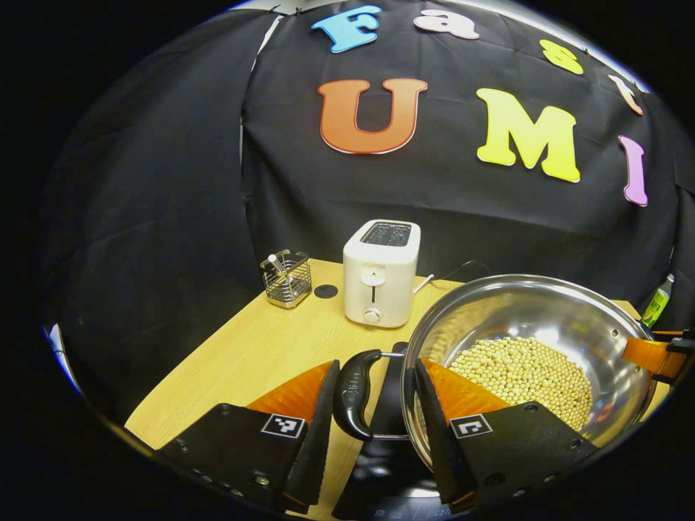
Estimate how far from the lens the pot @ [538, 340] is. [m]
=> ~0.18 metres
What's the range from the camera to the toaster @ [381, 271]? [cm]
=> ~36 centimetres
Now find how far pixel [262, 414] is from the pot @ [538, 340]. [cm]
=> ~28 centimetres
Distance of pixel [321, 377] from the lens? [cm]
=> ~12 centimetres
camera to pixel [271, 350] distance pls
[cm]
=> ~35 centimetres
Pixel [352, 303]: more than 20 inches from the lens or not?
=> no
